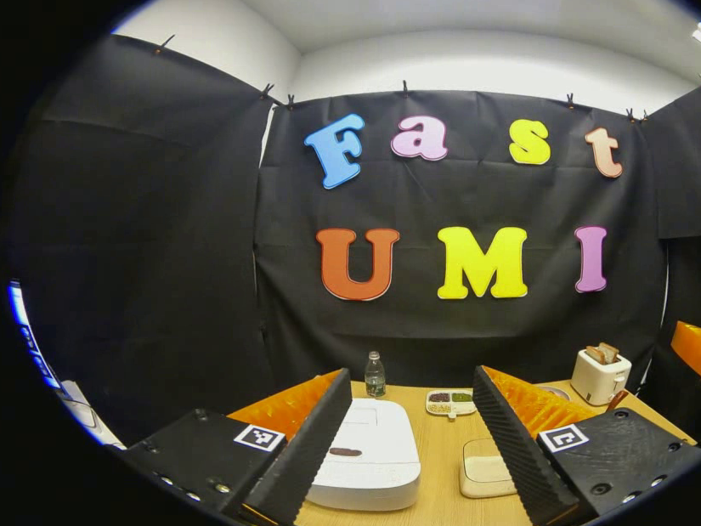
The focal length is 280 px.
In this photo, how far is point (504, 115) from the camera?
2.649 feet

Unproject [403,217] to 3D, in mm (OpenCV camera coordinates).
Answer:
(188, -186, 959)

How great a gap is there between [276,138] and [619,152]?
149.7 centimetres

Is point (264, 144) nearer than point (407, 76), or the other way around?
point (264, 144)

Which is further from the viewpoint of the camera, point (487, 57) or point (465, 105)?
point (487, 57)

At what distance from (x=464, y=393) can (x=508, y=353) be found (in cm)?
24.5

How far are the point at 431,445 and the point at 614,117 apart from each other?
5.050 ft

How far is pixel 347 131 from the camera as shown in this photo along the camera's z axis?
3.366 feet

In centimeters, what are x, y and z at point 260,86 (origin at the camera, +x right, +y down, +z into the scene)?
(-55.3, -100.1, 107.5)

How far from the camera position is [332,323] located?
1.010 metres

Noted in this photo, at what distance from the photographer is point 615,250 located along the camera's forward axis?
24.26 inches

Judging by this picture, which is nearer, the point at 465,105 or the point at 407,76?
the point at 465,105

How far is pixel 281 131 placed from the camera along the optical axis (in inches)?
43.46

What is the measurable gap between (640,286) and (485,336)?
640 millimetres

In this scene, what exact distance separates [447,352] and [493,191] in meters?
0.684

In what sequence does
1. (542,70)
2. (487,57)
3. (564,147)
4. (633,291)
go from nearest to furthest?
(633,291)
(564,147)
(542,70)
(487,57)

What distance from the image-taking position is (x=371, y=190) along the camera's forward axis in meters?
0.999

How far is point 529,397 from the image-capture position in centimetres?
8.6

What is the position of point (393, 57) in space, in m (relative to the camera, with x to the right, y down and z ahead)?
(0.163, -1.557, 1.310)

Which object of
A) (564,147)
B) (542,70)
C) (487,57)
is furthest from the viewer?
(487,57)

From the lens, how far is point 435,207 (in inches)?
36.24

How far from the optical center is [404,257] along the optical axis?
0.956 m

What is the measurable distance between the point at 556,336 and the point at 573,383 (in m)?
0.218
